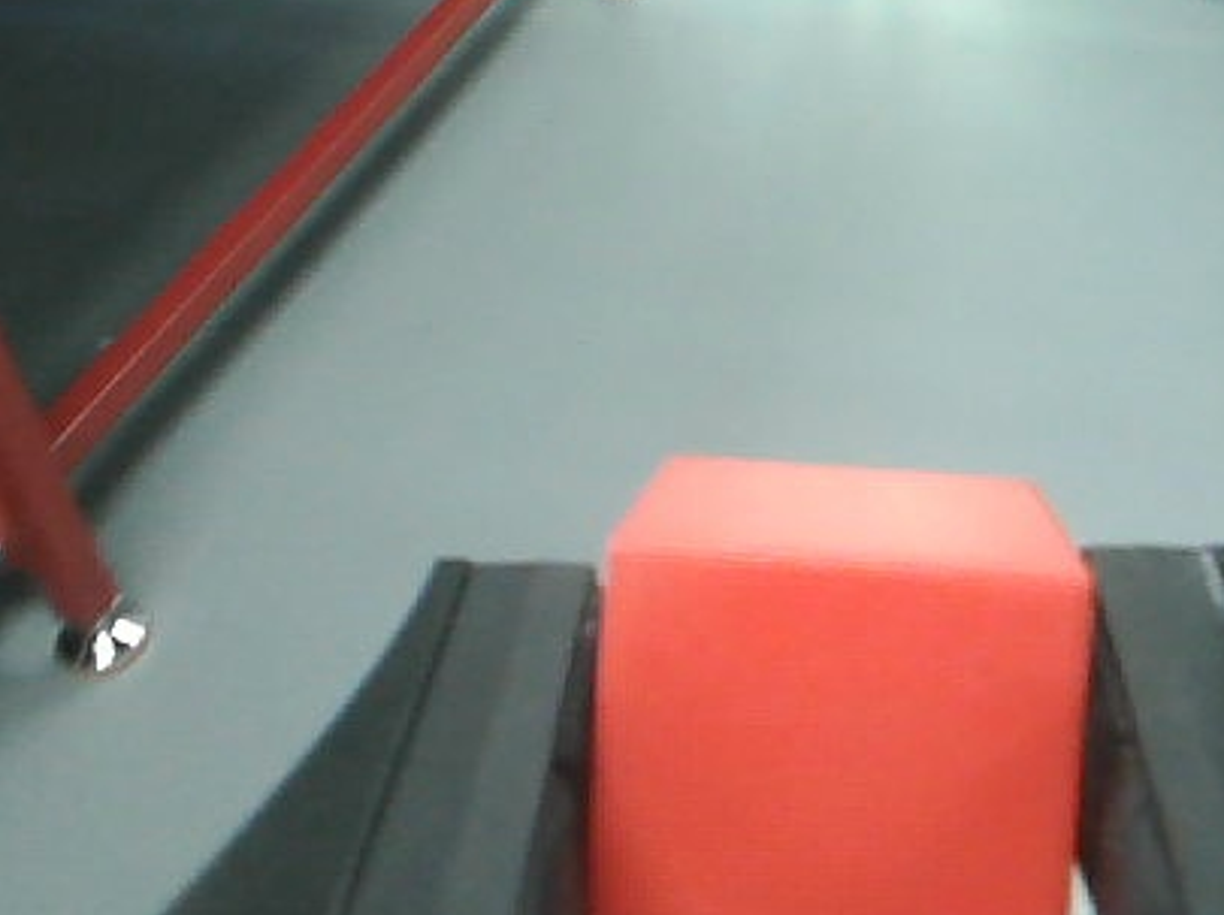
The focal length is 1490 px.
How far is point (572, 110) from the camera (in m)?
2.07
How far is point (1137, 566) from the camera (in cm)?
10.7
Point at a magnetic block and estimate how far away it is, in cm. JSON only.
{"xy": [841, 650], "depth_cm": 9.8}
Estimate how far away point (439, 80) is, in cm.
214.3
